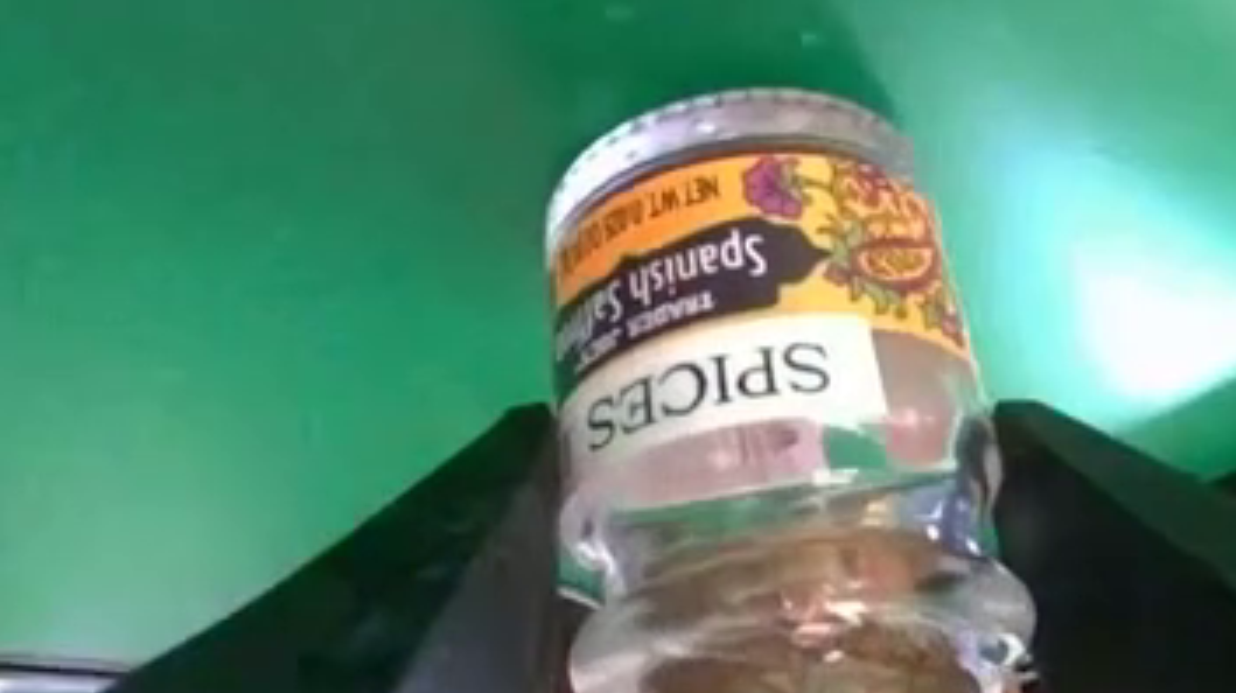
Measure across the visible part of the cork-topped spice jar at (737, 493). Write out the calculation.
True span ~ 3.9 cm
Edges: (557, 536), (993, 434)
Apparent span = sqrt((993 - 557)**2 + (536 - 434)**2) = 448 px
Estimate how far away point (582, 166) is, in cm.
11.5
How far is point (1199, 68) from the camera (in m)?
0.117
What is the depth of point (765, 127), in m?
0.108
